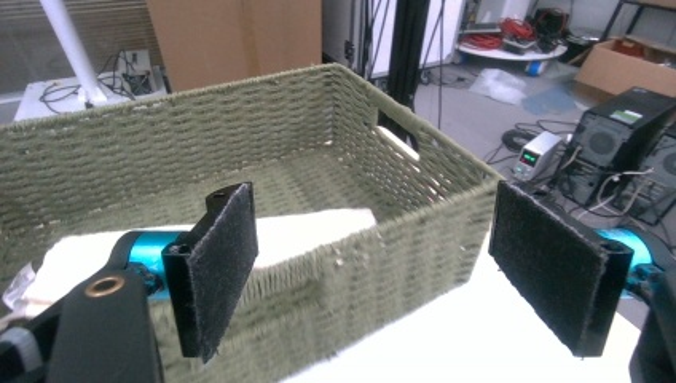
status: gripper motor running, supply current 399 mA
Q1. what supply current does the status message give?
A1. 399 mA

Q2. Need depth of the spot at pixel column 426, row 334 from the camera.
A2. About 286 mm.

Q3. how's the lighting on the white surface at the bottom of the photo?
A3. very bright, pretty much washed out

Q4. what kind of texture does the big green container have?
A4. it has a woven, rope-like texture.

Q5. When you look at this photo, can you tell me which of the two, the spot at pixel column 142, row 214 or the spot at pixel column 391, row 69, is positioned farther away from the camera that took it?
A5. I think the spot at pixel column 391, row 69.

Q6. i need the depth for the basket wall at column 239, row 136
A6. I'd say 409 mm.

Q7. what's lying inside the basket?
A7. there's something white, like cloth or paper, lying in the basket.

Q8. What's the range from the camera to the spot at pixel column 431, row 319?
A8. Estimated at 296 mm.

